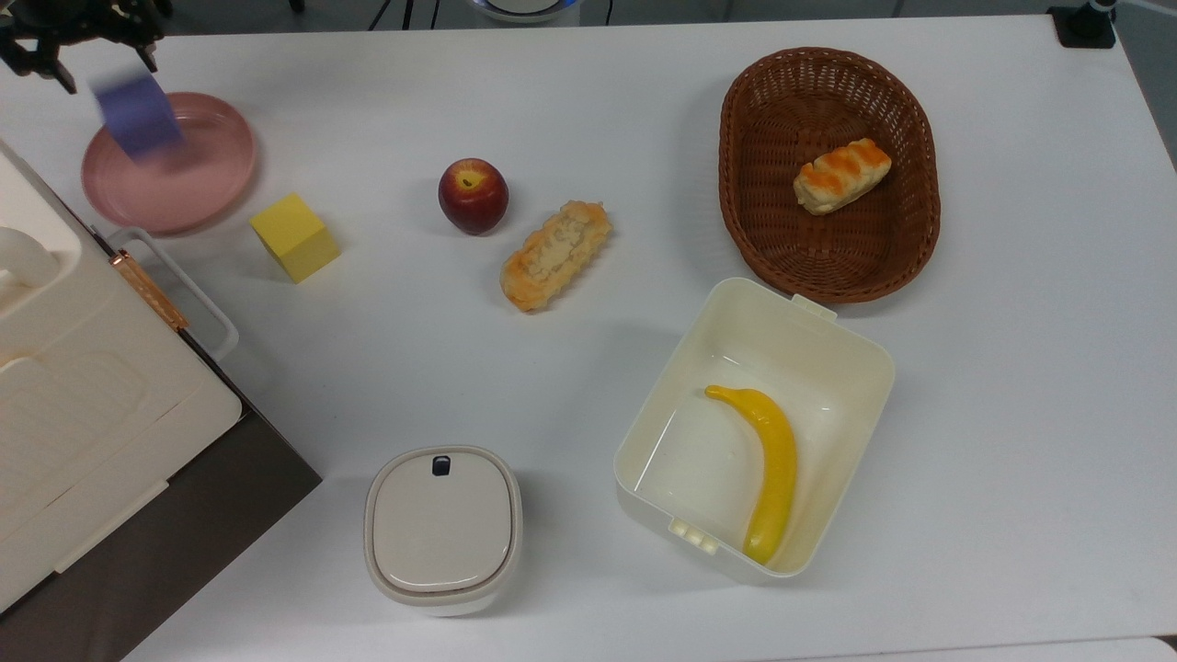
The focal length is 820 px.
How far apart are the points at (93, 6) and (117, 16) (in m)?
0.042
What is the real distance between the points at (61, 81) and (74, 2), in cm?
13.0
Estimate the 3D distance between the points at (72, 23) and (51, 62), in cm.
5.5
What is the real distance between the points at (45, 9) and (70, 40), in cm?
7.3
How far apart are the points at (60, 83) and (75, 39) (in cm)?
7.0
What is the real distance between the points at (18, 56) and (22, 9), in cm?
8.6
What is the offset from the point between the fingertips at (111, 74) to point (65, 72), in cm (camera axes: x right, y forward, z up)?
-3.4, -2.2, -0.4
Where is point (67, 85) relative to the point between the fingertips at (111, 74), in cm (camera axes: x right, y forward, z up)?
-3.1, -2.3, -1.8
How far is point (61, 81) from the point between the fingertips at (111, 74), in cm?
4.7
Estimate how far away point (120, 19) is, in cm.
79.8
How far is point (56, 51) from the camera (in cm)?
77.5
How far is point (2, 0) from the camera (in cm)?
65.8
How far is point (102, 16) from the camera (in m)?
0.766
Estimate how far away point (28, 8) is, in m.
0.702
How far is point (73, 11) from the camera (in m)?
0.724
